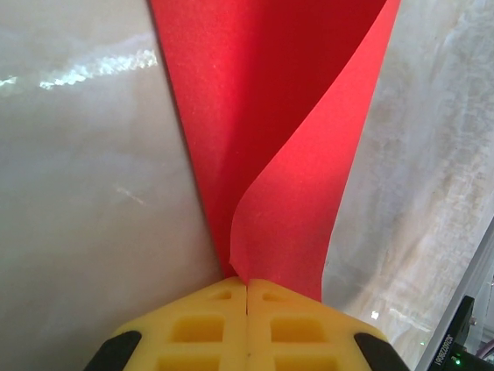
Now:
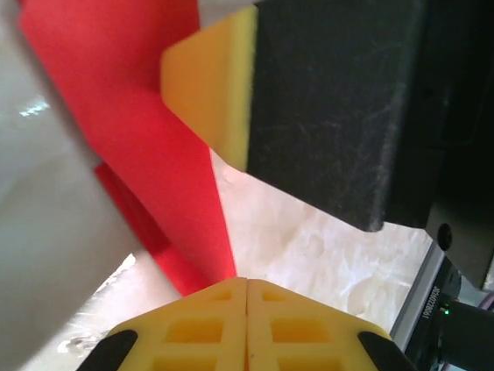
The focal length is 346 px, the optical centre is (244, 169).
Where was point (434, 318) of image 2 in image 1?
[444, 367]
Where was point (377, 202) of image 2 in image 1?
moved
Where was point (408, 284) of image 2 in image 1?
[431, 333]
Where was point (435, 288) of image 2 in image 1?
[449, 336]
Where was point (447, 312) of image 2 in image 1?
[458, 362]
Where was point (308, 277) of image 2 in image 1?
hidden
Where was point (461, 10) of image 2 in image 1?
out of view
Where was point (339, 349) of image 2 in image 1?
on the gripper
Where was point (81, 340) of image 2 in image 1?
out of view
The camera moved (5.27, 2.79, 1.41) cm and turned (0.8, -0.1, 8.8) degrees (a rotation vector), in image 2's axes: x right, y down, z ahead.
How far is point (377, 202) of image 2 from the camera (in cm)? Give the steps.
In image 1: it moved, so can't triangulate
Estimated depth ≈ 6.3 cm
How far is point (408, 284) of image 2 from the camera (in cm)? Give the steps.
In image 1: (431, 333)
Lens distortion: small
Corrected for the turn = (431, 333) rotated by (-0.8, 0.1, -8.8) degrees = (456, 308)
Parallax in x = 456 − 408 = 48 px
Pixels from centre = 456 − 244 = 212 px
Depth = (focal length × move right − pixels from centre × move ahead) / parallax = (346 × 5.27 − 212 × 1.41) / 48 = (1823.42 − 298.92) / 48 = 1524.5 / 48 = 31.8 cm
